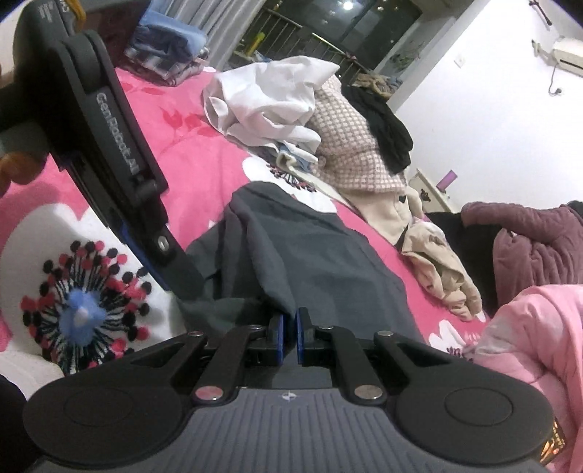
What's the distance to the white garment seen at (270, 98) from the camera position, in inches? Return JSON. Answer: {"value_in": 17.5}
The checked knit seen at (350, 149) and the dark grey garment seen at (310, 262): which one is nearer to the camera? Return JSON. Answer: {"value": "dark grey garment"}
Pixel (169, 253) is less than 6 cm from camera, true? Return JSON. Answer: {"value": false}
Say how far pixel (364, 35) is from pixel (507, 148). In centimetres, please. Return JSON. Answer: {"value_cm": 201.4}
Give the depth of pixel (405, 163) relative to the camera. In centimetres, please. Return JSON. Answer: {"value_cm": 53.4}
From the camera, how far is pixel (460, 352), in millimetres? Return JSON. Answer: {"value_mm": 421}
